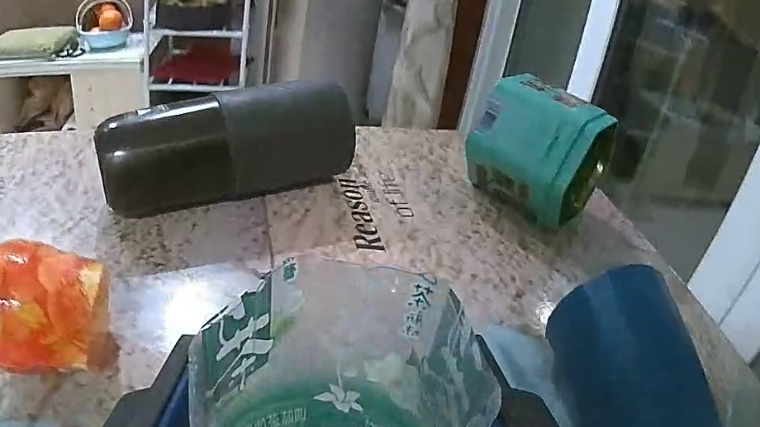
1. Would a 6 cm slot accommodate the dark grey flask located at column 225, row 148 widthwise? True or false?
False.
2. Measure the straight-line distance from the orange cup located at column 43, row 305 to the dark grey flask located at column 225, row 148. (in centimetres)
About 16.4 cm.
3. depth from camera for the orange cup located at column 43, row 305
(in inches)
About 7.5 in.
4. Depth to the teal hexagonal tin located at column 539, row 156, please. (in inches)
About 13.7 in.
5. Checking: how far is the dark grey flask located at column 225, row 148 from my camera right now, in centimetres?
About 32.1 cm.
